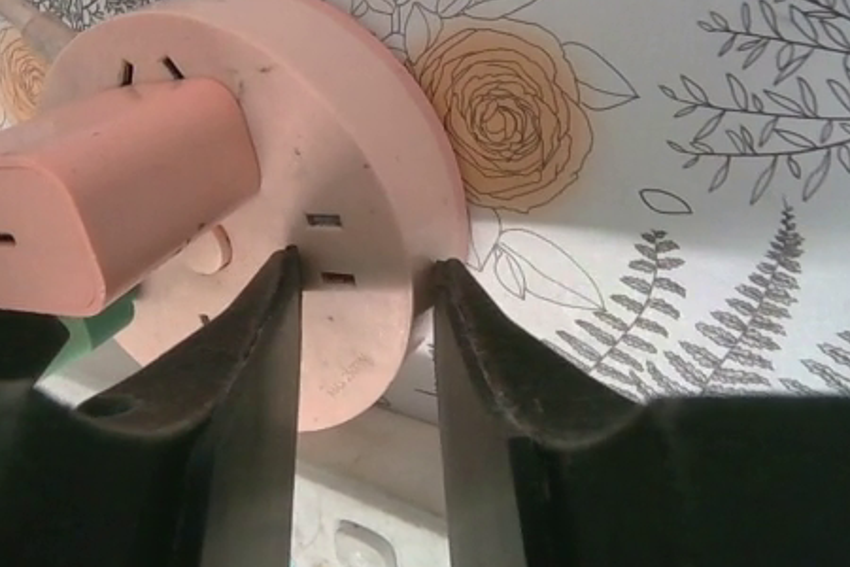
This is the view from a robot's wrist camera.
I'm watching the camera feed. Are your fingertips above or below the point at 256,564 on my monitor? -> In the frame, the fingertips are above the point at 256,564.
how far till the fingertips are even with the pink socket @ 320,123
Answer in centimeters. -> I'd say 1.1 centimeters.
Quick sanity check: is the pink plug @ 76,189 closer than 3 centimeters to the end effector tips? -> nope
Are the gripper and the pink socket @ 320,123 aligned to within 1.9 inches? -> yep
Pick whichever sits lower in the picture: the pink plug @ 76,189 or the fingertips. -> The fingertips are lower in the picture.
